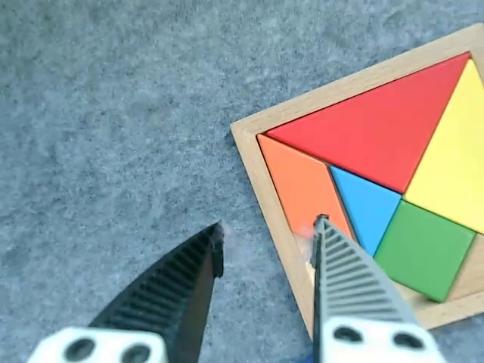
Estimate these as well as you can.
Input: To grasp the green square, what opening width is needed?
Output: Approximately 3.5cm.
